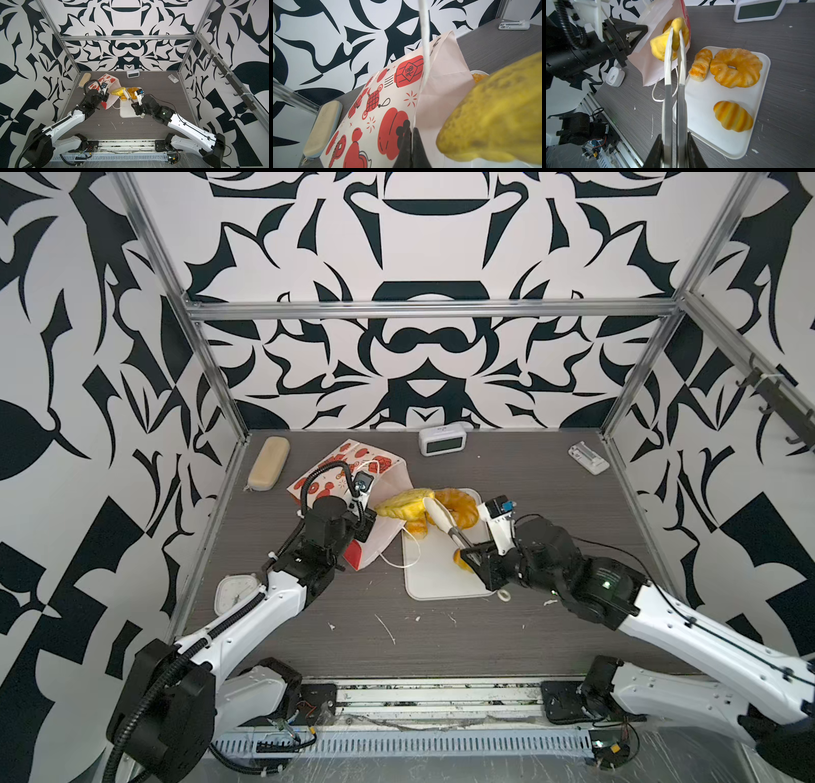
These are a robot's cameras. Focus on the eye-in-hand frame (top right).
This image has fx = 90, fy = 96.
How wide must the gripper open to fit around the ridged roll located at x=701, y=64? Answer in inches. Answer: 2.2
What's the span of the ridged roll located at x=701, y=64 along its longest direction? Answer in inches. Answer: 4.4
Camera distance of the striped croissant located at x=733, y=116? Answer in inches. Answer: 8.9
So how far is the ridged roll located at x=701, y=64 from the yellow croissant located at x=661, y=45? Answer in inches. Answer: 8.6
